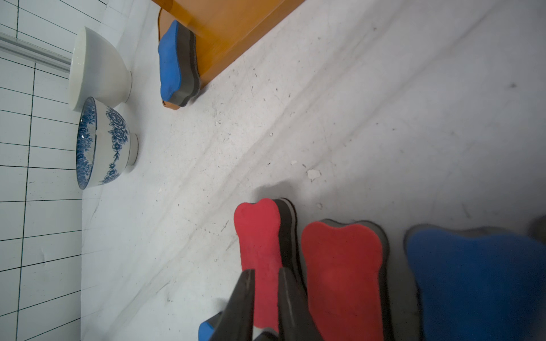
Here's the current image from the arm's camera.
Does the end effector need a leftward or rightward shift to align with the white bowl at (107, 145)?
[A] left
[B] right

[A] left

For the white bowl at (107, 145), give the up-or-down offset from the gripper's boresight in the wrist image. Report lengths in inches.

0.3 in up

Distance the end effector must still advance to come level with the white bowl at (107, 145)?
[A] 13.0 in
[B] 3.2 in
[C] 6.4 in
[D] 26.4 in

[C] 6.4 in

